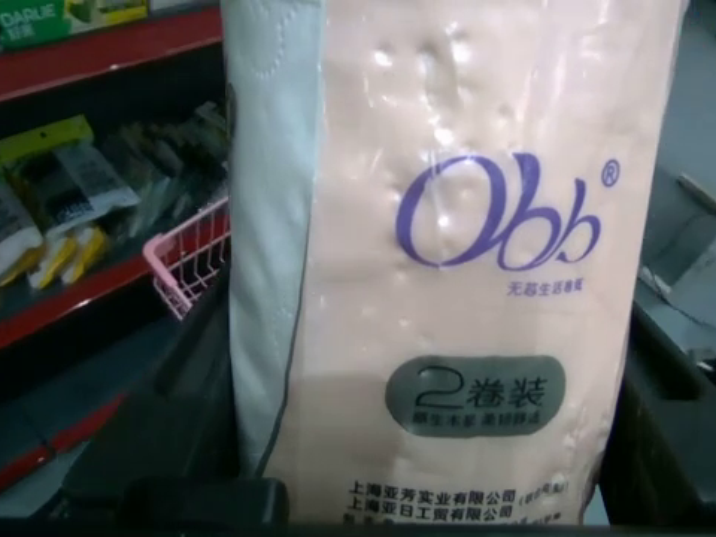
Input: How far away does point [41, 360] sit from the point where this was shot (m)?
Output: about 1.070 m
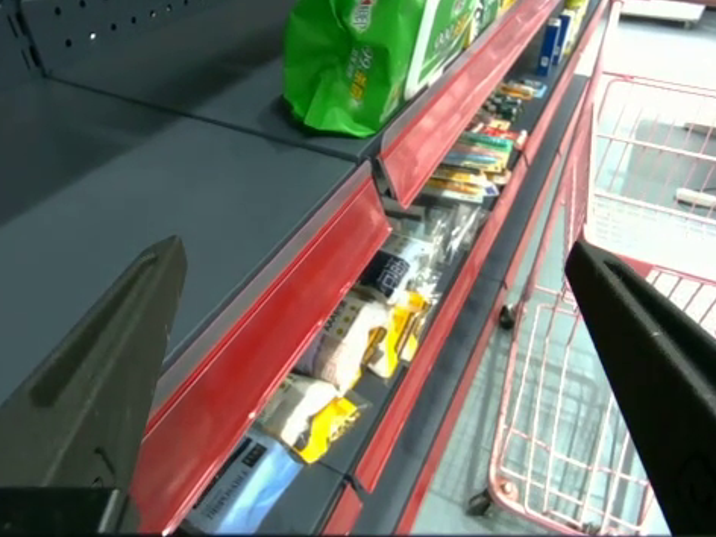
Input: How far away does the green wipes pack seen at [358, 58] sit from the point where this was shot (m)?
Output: about 0.295 m
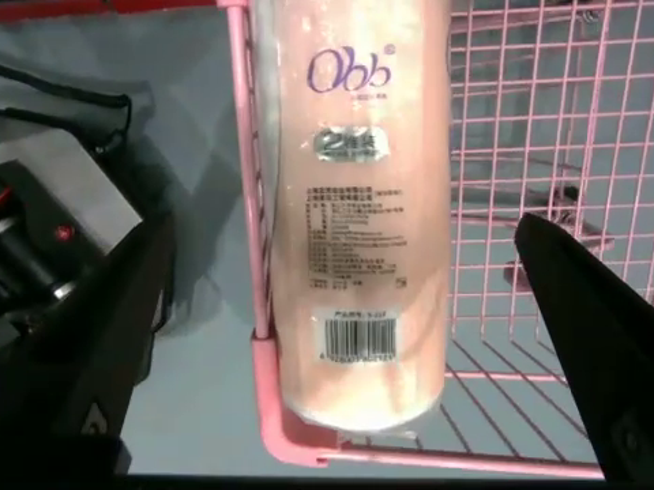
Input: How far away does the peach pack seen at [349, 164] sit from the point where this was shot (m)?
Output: about 0.173 m
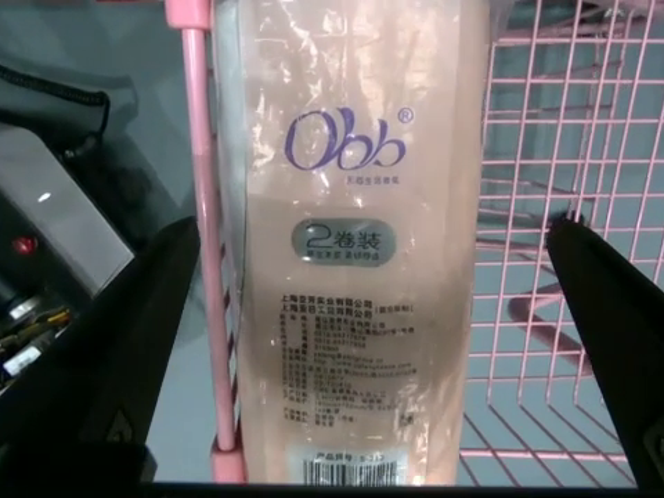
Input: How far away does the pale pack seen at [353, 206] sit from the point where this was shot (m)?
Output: about 0.121 m
